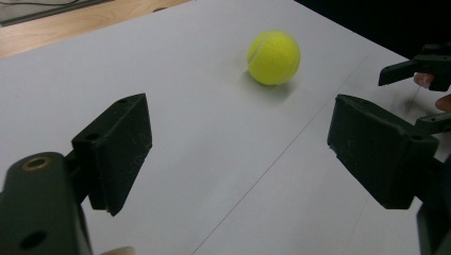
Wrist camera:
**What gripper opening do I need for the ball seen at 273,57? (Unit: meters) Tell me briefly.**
Around 0.064 meters across.

